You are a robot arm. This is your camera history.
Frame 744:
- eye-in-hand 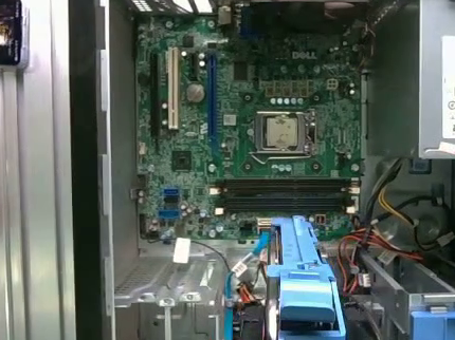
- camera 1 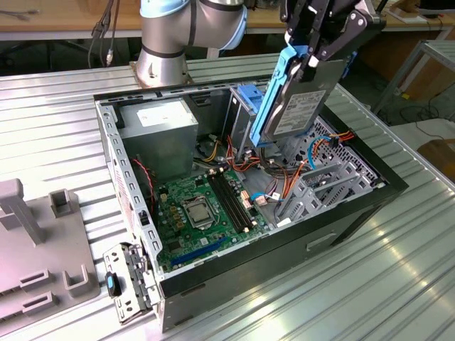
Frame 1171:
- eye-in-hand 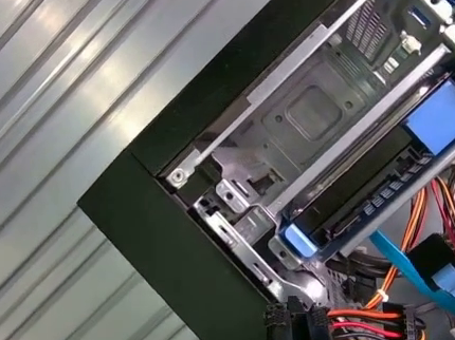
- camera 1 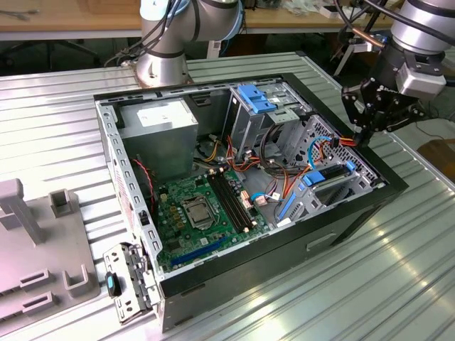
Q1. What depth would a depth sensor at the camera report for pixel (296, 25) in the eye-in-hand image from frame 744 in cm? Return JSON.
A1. {"answer_cm": 37.4}

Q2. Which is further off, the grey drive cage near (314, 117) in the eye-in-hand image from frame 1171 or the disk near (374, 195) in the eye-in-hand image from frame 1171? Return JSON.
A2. {"answer": "grey drive cage"}

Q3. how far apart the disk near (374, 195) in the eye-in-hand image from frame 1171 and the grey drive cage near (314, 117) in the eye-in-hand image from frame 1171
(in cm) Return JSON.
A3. {"answer_cm": 16.2}

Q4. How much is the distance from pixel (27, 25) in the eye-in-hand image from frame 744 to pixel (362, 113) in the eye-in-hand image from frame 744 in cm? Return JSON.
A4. {"answer_cm": 38.2}

